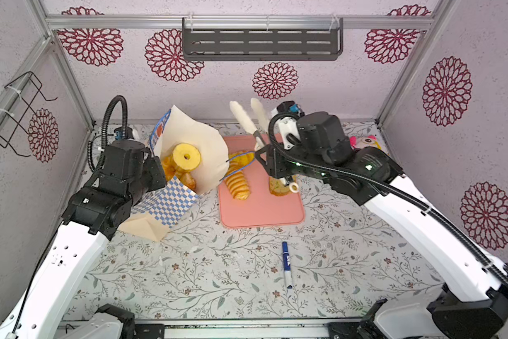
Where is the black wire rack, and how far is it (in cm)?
(20, 95), 80.1 cm
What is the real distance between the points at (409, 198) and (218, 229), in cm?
60.8
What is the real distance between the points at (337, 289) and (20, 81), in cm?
101.8
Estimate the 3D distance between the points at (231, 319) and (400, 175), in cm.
56.6
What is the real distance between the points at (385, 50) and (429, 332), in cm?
86.6
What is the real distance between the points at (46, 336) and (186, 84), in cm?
90.3
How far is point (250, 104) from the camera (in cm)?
75.1
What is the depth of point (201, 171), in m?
0.974
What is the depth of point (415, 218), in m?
0.433
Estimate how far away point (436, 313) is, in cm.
45.8
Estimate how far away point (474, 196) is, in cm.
83.7
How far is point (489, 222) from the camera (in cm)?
78.8
